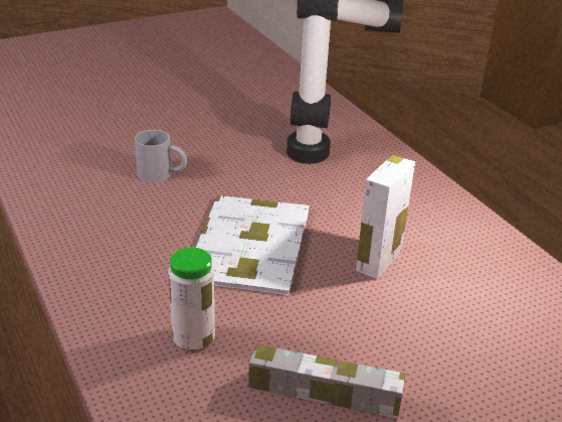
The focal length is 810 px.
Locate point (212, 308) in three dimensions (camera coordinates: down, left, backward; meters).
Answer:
(0.135, 0.095, -1.113)

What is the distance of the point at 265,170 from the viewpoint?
5.127 ft

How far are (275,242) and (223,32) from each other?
977mm

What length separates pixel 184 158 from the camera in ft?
4.900

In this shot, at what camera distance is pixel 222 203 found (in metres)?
1.440

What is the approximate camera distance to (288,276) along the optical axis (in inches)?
49.99

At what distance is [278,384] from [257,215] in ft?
1.372

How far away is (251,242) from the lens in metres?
1.344

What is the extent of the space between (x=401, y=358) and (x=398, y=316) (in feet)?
0.293

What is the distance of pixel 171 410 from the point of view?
103.9 centimetres

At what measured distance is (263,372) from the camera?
1.055 meters

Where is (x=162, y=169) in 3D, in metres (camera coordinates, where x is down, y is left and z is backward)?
(-0.077, 0.221, -1.506)

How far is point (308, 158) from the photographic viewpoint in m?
1.579

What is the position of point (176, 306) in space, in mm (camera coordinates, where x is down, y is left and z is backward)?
(130, 142, -1094)

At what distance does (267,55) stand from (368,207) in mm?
905

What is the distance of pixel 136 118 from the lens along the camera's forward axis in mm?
1731
